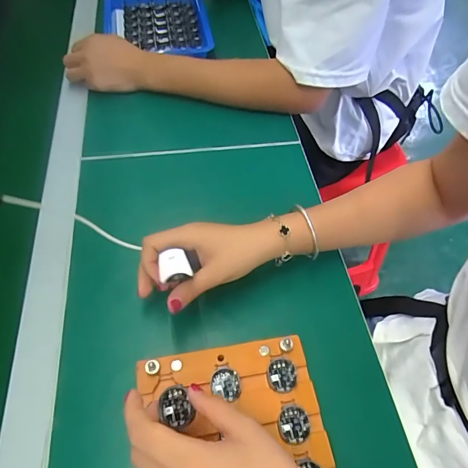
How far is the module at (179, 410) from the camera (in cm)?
29.2
